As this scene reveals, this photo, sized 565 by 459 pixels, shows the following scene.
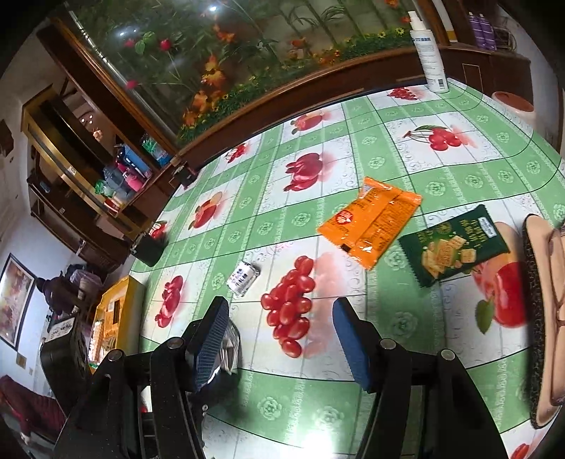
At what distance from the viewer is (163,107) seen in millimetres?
1063

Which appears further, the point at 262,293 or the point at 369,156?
the point at 369,156

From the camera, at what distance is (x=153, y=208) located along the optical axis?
4.960 feet

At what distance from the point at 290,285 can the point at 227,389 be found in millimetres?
119

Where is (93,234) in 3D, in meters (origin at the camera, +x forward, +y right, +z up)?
(2.693, -3.183, 0.150)

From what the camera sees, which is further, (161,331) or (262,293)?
(161,331)

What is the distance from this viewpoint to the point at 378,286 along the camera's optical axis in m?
0.16

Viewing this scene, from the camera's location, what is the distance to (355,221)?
186mm

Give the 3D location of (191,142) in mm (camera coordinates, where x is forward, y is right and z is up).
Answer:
(1217, -565, 654)

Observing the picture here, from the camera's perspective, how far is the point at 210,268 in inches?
11.21

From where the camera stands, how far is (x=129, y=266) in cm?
281.4

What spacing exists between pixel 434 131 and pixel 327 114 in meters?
0.23

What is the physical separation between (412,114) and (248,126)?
103.2 centimetres

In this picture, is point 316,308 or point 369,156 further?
point 369,156

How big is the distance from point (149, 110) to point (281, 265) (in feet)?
4.99

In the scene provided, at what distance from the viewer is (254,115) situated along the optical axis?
40.90 inches

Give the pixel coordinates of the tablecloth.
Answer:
(318,441)

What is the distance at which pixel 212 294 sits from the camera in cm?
25.3
